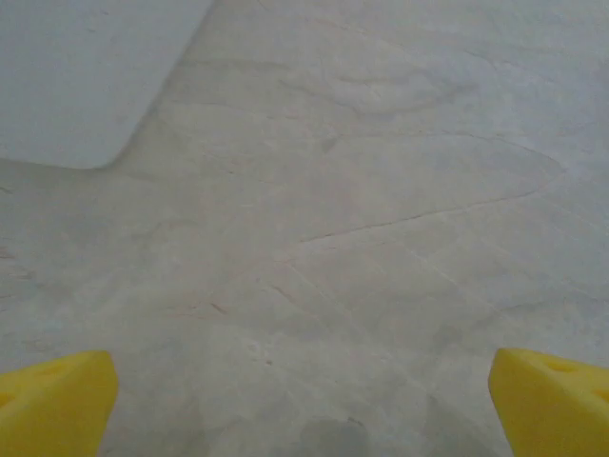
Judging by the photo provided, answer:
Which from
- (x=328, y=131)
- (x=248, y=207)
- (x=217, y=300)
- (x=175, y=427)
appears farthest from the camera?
(x=328, y=131)

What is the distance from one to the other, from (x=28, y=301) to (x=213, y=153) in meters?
0.09

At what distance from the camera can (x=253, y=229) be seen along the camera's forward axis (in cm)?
15.0

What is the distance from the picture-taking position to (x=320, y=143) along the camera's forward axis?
0.568 ft

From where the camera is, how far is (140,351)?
126 millimetres

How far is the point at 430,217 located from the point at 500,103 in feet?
0.27

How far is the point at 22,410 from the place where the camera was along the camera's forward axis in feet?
0.21

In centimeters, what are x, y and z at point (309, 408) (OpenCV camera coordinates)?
(0.3, 5.5, 11.5)

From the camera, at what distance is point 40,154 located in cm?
17.0

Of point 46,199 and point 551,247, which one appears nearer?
point 551,247

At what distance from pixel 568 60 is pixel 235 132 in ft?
0.59

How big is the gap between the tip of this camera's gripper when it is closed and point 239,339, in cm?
4.0

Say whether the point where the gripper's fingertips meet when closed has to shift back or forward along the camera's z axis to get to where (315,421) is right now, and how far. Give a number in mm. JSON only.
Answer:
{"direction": "forward", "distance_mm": 20}

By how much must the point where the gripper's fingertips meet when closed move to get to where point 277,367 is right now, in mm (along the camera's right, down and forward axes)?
(-8, 10, 29)

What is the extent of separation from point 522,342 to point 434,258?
39mm

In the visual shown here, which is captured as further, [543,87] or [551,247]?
[543,87]

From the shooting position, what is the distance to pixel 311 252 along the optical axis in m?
0.14

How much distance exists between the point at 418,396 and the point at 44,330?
130mm

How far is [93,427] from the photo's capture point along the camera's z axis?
8.6 cm

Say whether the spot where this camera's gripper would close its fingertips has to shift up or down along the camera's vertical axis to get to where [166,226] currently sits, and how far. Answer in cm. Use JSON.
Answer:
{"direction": "up", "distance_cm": 3.7}

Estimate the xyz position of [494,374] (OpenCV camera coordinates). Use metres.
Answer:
(0.049, 0.036, 0.093)

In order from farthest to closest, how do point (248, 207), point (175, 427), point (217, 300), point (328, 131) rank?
1. point (328, 131)
2. point (248, 207)
3. point (217, 300)
4. point (175, 427)

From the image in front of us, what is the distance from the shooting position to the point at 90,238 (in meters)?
0.15

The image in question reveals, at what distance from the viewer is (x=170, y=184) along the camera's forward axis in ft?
0.54

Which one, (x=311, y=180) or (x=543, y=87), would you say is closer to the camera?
(x=311, y=180)

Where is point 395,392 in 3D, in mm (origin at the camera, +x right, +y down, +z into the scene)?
(30, 51, 116)

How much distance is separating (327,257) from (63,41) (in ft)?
0.68
